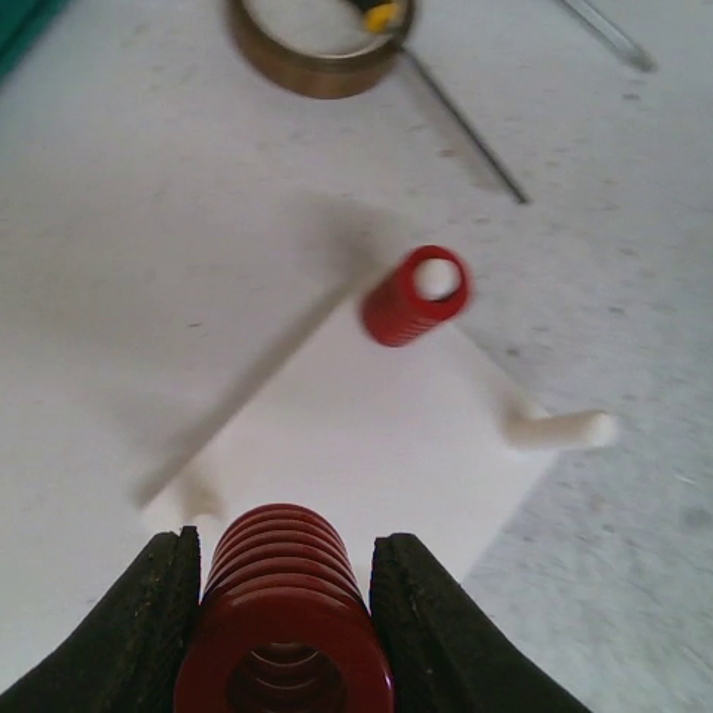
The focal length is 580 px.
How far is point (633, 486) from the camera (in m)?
0.280
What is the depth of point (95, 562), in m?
0.240
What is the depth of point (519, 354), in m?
0.286
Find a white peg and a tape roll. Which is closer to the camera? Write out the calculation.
White peg: at (435, 275), depth ≈ 20.8 cm
Tape roll: at (311, 75), depth ≈ 28.3 cm
Depths: 20.8 < 28.3
Closer to the camera: white peg
